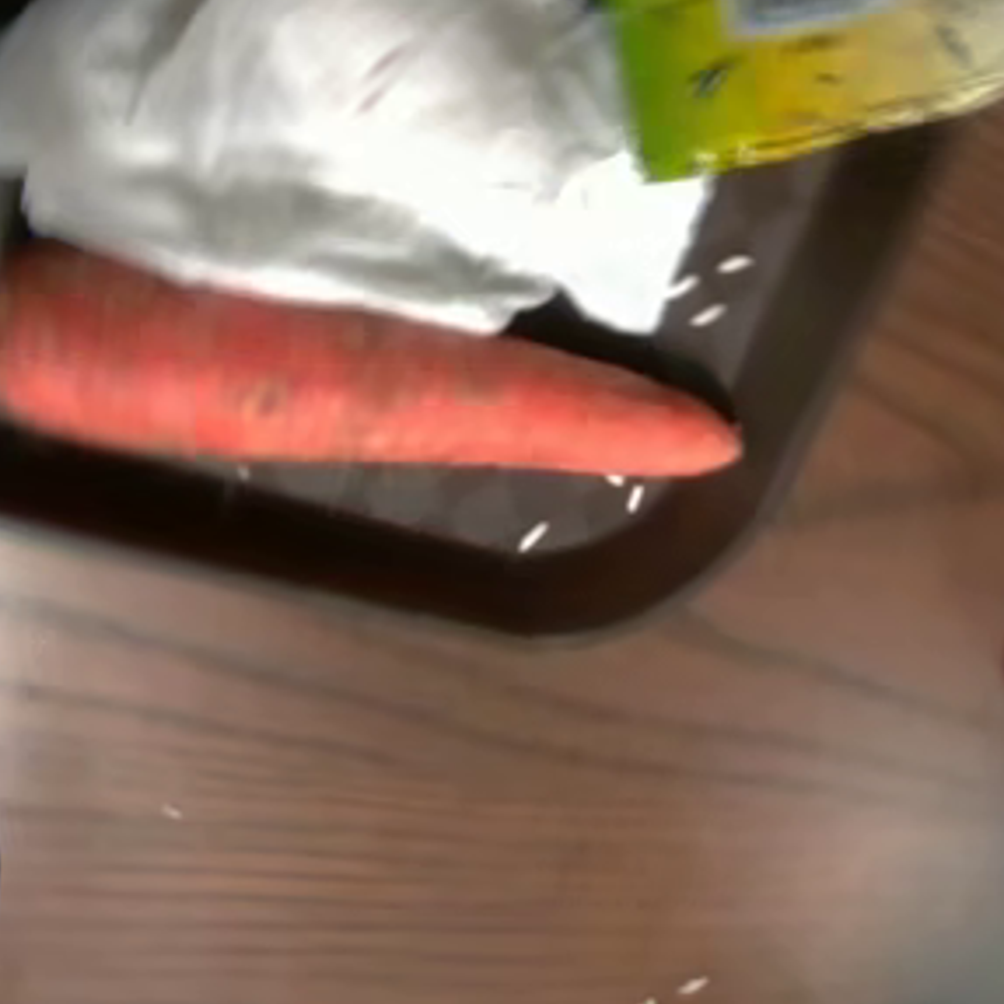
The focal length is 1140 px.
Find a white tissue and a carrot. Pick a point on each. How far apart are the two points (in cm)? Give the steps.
White tissue: at (302, 103), depth ≈ 16.3 cm
Carrot: at (131, 362), depth ≈ 16.8 cm
Offset across the image ≈ 4.5 cm
Depth offset = 16.8 − 16.3 = 0.5 cm
Straight-line distance = √(offset across the image² + depth offset²) = √(4.5² + 0.5²) = 4.5 cm
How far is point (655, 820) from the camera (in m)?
0.271
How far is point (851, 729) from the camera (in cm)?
28.8
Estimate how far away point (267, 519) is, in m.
0.202
